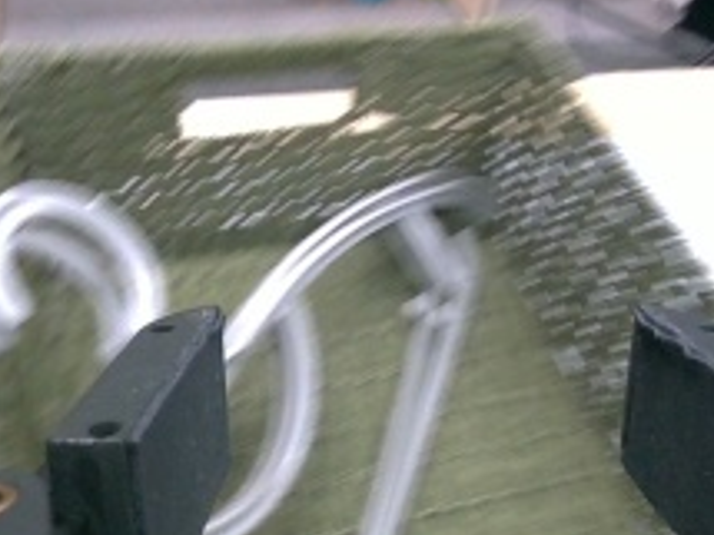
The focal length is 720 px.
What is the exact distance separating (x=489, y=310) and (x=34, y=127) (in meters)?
0.238

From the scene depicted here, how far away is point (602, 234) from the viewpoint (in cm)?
31.4

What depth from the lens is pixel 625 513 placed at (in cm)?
31.1

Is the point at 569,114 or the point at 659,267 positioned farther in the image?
the point at 569,114

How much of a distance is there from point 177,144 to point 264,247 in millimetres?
76

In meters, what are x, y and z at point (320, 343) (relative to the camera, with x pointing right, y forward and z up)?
(-0.018, 0.359, -0.038)

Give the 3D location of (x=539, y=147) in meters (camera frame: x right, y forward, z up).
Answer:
(0.090, 0.358, 0.059)

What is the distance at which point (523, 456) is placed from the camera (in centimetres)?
32.7

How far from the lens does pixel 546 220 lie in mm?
361

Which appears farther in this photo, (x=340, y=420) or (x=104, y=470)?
(x=340, y=420)

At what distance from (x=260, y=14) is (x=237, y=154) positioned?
5.388 feet

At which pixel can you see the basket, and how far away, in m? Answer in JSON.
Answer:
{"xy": [393, 337], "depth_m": 0.366}

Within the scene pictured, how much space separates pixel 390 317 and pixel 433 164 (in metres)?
0.093

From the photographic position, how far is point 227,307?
0.368 metres

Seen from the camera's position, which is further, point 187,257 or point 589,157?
point 187,257

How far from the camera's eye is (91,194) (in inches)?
14.12

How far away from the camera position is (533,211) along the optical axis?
14.62 inches

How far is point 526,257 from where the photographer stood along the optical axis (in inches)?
15.15
